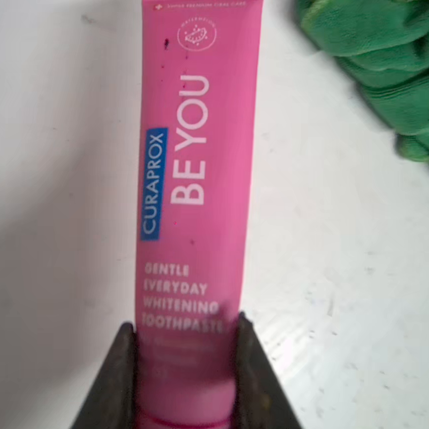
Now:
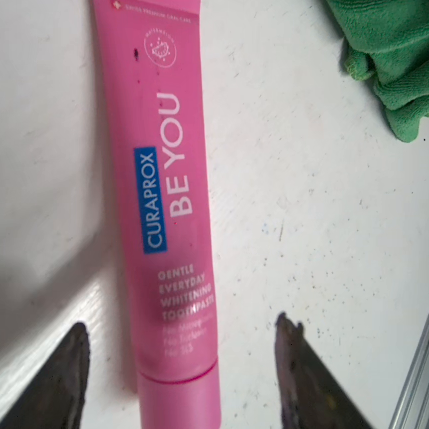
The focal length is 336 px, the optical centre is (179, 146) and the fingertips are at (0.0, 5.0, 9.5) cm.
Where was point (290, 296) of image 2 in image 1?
[350, 386]
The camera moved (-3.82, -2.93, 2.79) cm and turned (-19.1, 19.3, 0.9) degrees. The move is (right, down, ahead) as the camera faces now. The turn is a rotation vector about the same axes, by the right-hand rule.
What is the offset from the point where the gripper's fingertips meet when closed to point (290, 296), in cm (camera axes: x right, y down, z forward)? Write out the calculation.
Match in image 1: (350, 386)
Lens distortion: small
Corrected for the turn = (350, 386) rotated by (19.1, -19.3, -0.9) degrees = (212, 230)
Disparity in x = 212 - 290 = -78 px
Pixels from centre = 212 - 179 = 33 px
Depth = (focal length * move right - pixels from centre * move ahead) / disparity = (336 * (-3.82) - 33 * 2.79) / (-78) = (-1283.52 - 92.07) / (-78) = -1375.59 / (-78) = 17.6 cm
Right of the camera ≈ 5.9 cm
Down from the camera ≈ 7.4 cm
Offset = (right, down, depth) - fingertips = (5.9, 7.4, 17.6) - (0.0, 5.0, 9.5) = (5.9, 2.4, 8.1) cm
Would closing now pinch that exact spot? no
